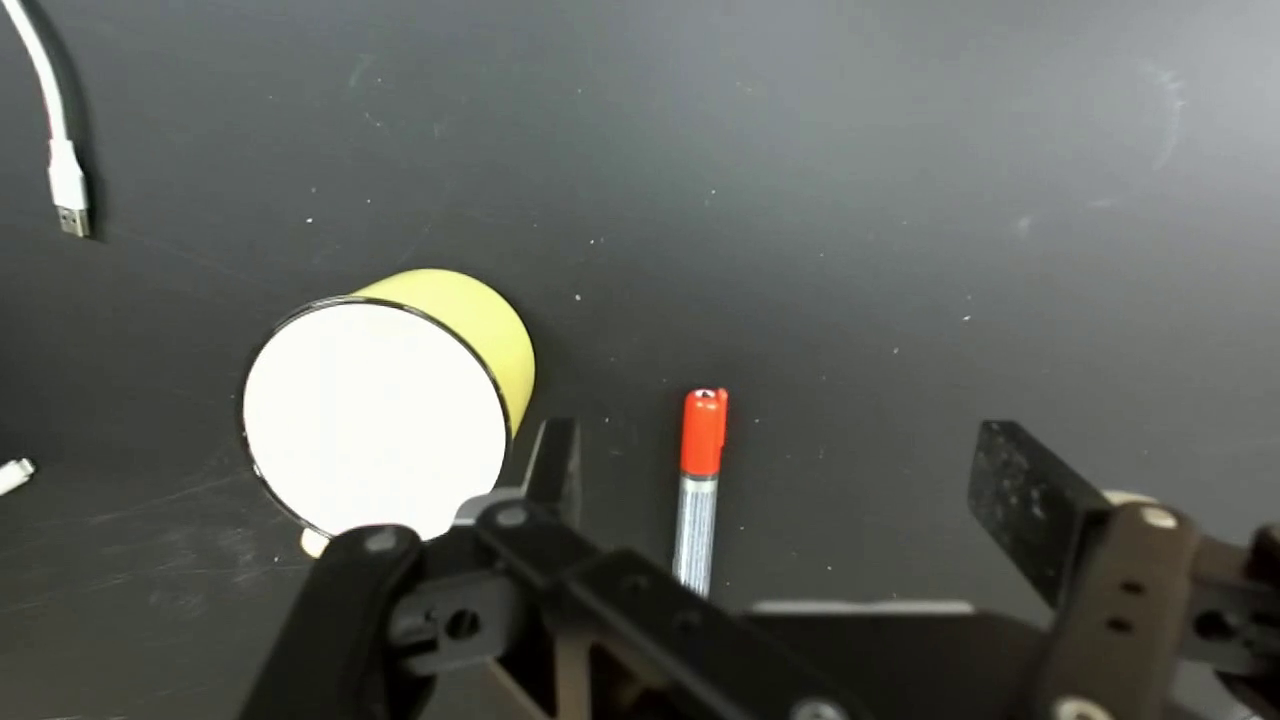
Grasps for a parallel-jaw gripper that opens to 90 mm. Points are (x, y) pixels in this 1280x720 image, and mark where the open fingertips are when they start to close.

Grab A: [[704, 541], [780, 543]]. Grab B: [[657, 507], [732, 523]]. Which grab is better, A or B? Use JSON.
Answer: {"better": "B", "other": "finger_hits_object"}

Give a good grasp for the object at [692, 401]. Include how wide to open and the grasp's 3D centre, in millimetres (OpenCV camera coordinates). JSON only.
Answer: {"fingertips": [[657, 476], [738, 480]], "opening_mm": 39, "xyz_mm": [26, 55, 350]}

